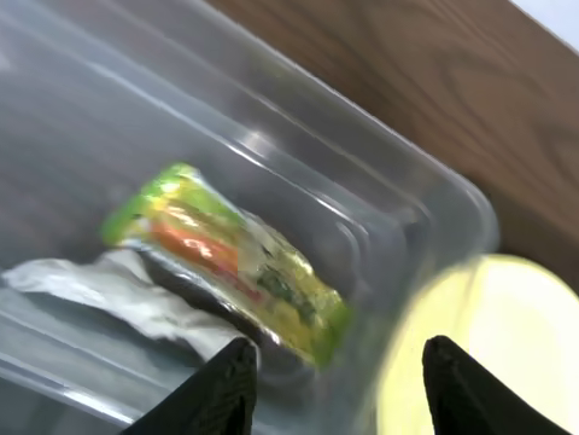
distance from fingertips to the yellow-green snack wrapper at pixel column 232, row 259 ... 13.3 centimeters
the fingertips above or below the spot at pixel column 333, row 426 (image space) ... above
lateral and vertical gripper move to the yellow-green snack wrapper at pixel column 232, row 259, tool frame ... left by 5.7 centimeters, down by 4.3 centimeters
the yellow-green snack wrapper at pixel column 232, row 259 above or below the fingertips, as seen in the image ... above
